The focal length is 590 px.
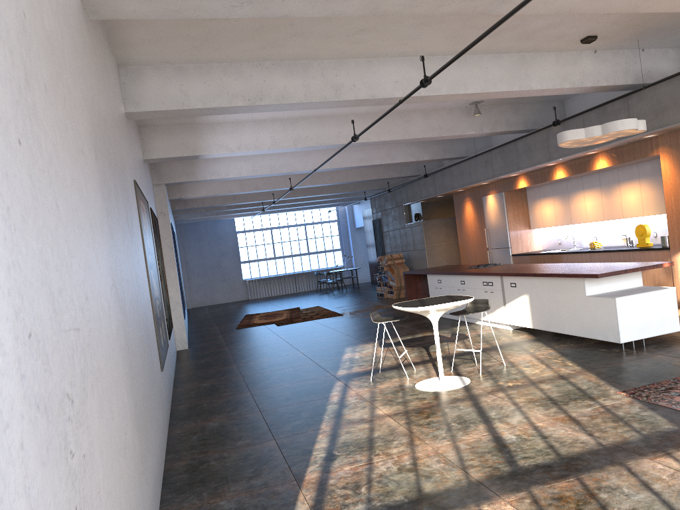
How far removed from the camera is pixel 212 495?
430 centimetres

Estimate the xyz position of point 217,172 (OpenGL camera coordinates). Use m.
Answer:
(-3.12, 2.00, -12.42)

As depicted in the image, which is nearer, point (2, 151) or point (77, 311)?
point (2, 151)

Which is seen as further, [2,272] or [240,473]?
[240,473]

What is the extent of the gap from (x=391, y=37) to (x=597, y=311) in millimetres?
4144

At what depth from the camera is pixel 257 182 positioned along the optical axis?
50.9 feet

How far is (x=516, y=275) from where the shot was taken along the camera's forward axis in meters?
8.79

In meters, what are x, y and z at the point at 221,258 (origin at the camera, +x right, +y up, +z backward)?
(-6.15, 0.39, -25.19)

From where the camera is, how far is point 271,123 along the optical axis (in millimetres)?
9870

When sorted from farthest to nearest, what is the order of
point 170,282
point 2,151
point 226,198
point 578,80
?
1. point 226,198
2. point 170,282
3. point 578,80
4. point 2,151

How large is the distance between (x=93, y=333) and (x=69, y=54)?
4.77 ft

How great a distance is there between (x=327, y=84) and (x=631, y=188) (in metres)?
5.91

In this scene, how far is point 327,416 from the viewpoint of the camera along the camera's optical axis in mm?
5942

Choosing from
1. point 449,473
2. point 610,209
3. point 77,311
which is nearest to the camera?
point 77,311

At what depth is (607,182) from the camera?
10.7m

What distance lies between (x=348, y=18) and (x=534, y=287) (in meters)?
4.68

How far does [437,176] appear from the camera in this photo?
15.1 metres

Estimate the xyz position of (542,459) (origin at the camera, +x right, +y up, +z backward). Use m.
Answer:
(1.26, -1.36, -4.17)

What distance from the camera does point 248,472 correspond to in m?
4.67

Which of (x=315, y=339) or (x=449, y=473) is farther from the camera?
(x=315, y=339)

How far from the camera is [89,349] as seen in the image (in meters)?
2.36

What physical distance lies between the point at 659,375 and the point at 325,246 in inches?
843

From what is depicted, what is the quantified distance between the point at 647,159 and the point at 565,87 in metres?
2.26
